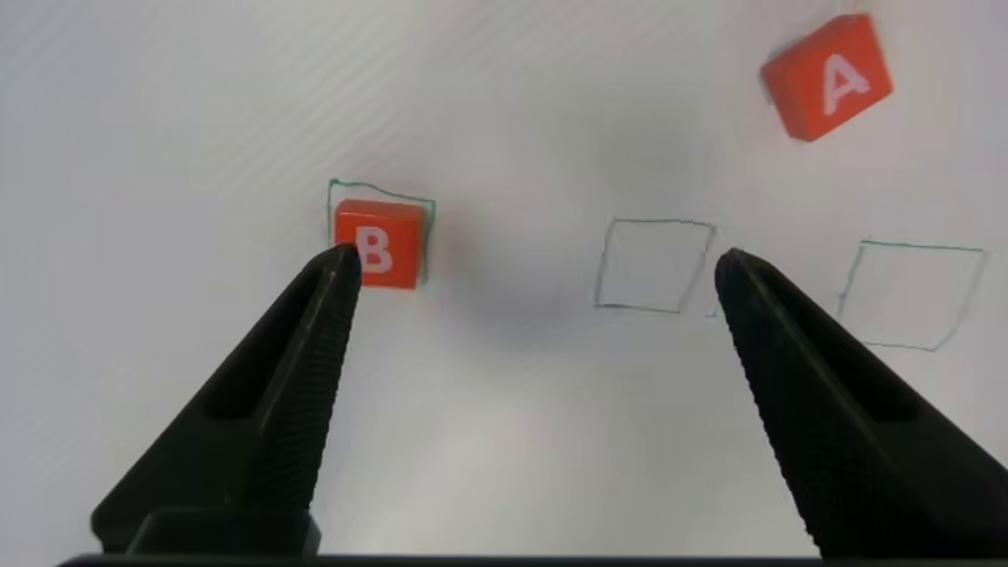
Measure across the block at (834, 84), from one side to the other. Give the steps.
Actual size ~ 3.1 cm
Edge pixels: (806, 38), (854, 115)
Size in pixels = sqrt((854 - 806)**2 + (115 - 38)**2) = 91 px
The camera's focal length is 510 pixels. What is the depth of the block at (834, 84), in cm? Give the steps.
Depth = focal length * actual size / size in pixels = 510 * 3.1 / 91 = 17.4 cm
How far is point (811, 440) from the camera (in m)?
0.089
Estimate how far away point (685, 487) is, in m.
0.265
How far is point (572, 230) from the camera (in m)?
0.203
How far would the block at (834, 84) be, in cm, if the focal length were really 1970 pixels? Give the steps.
Depth = focal length * actual size / size in pixels = 1970 * 3.1 / 91 = 67.1 cm
